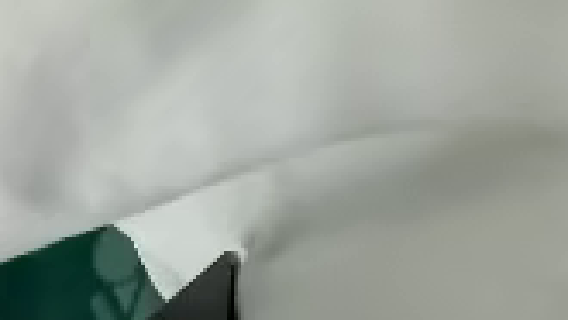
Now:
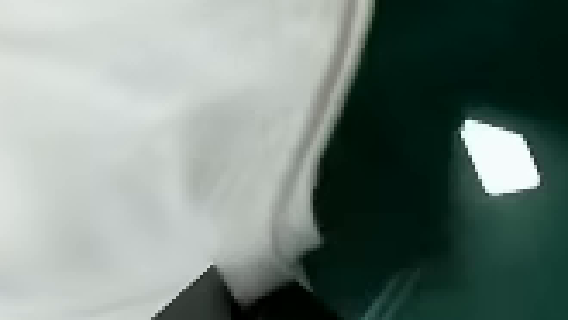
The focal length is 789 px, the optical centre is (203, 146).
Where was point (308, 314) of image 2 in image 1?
on the gripper
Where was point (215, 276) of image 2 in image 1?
on the gripper
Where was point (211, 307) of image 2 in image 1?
on the gripper
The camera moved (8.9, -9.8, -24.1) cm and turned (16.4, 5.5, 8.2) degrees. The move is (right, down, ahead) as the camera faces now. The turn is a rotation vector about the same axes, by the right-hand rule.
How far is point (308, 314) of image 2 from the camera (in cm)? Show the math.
Match in image 1: it moves with the camera, so can't triangulate
Depth by eye ~ 15.4 cm
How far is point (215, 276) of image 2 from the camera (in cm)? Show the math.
Match in image 1: it moves with the camera, so can't triangulate
Depth by eye ~ 17.7 cm
